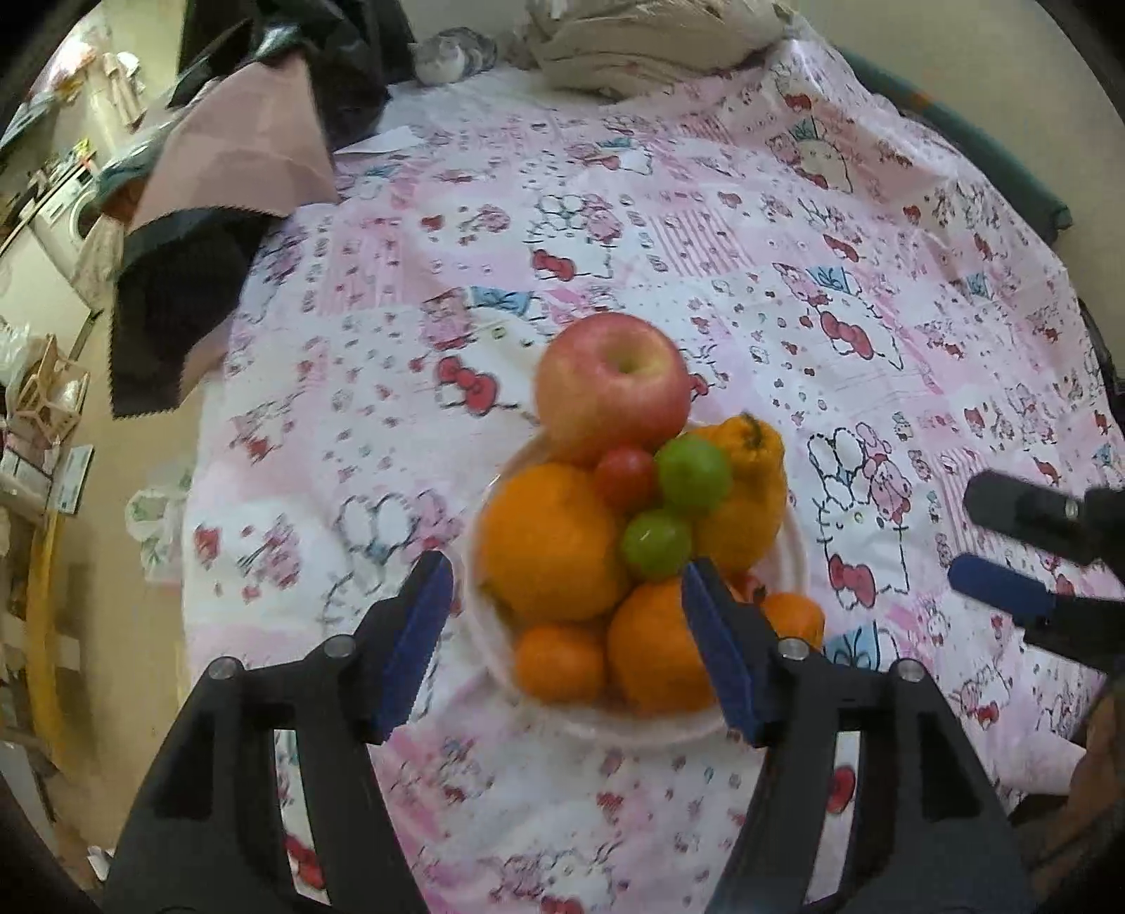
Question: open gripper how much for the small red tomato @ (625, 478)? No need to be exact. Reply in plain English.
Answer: That'd be about 27 mm.

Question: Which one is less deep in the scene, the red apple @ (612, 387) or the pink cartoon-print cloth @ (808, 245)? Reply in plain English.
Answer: Pretty sure it's the red apple.

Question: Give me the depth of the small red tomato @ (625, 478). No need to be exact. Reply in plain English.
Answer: Its depth is about 183 mm.

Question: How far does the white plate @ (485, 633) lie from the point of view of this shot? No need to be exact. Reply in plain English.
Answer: Depth: 205 mm.

